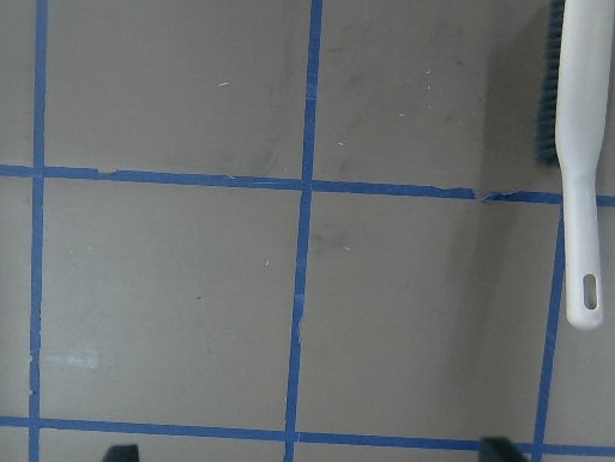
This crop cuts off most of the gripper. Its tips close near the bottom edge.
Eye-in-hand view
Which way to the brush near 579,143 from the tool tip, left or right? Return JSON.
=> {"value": "right"}
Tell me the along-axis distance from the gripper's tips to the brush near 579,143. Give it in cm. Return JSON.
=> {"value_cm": 30.4}
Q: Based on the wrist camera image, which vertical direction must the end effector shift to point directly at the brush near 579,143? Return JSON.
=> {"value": "up"}
